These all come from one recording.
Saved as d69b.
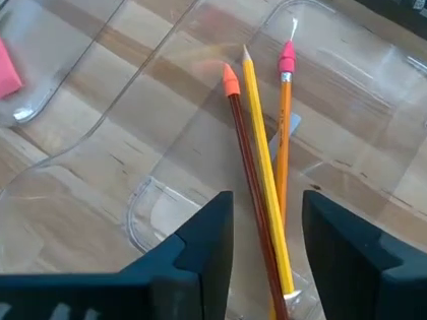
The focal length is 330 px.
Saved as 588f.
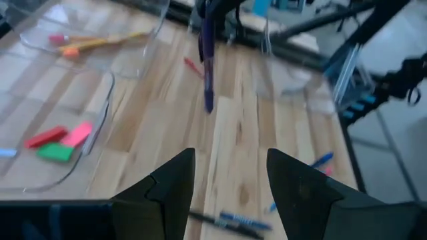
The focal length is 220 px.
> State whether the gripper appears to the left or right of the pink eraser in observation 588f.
right
